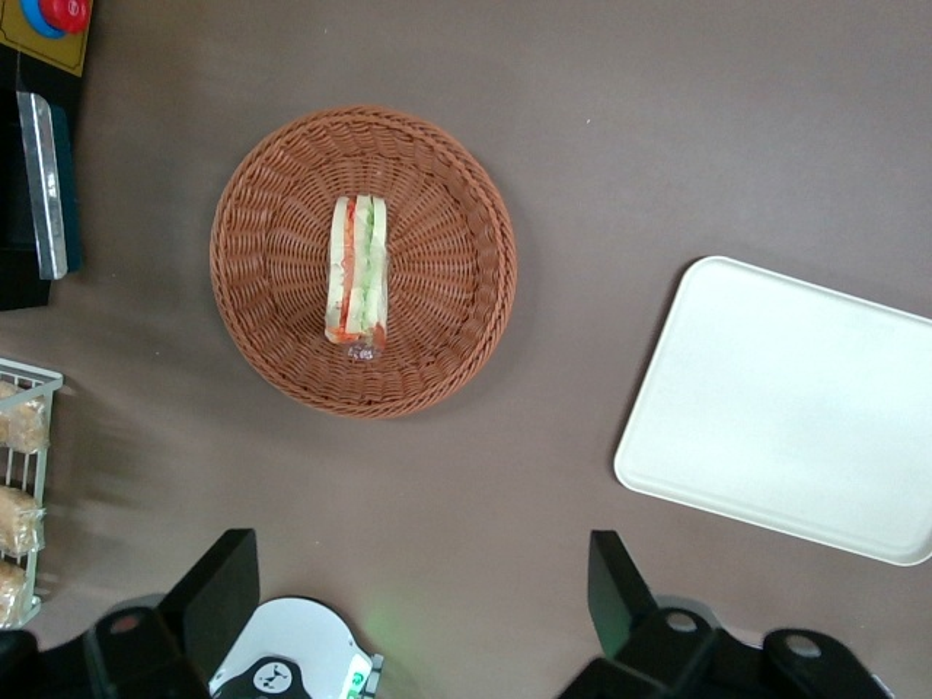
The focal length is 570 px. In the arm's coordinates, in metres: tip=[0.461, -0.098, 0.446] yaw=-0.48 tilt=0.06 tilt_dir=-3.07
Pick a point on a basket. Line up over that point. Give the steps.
Basket: at (466, 341)
Where the gripper would land: (474, 330)
Error right in the picture ~ -0.008 m
Error up in the picture ~ -0.012 m
Picture right, in the arm's axes = (cos(yaw), sin(yaw)) = (cos(-0.48), sin(-0.48)) = (0.887, -0.462)
Picture up, in the arm's axes = (-sin(yaw), cos(yaw)) = (0.462, 0.887)
Move = error right * picture right + error up * picture up = -0.008 * (0.887, -0.462) + (-0.012) * (0.462, 0.887) = (-0.013, -0.007) m
Target = tip + move = (0.461, -0.098) + (-0.013, -0.007) = (0.448, -0.105) m
Length of the move = sqrt((-0.013)**2 + (-0.007)**2) = 0.015 m
Lined up before moving (within 0.02 m)? 0.015 < 0.02, so yes
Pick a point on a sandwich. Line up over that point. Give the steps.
Sandwich: at (360, 271)
Where the gripper would land: (474, 330)
Error right in the picture ~ -0.098 m
Error up in the picture ~ 0.061 m
Picture right, in the arm's axes = (cos(yaw), sin(yaw)) = (cos(-0.48), sin(-0.48)) = (0.887, -0.462)
Picture up, in the arm's axes = (-sin(yaw), cos(yaw)) = (0.462, 0.887)
Move = error right * picture right + error up * picture up = -0.098 * (0.887, -0.462) + 0.061 * (0.462, 0.887) = (-0.059, 0.099) m
Target = tip + move = (0.461, -0.098) + (-0.059, 0.099) = (0.402, 0.001) m
Length of the move = sqrt((-0.059)**2 + 0.099**2) = 0.115 m
Lined up before moving (within 0.02 m)? 0.115 >= 0.02, so no
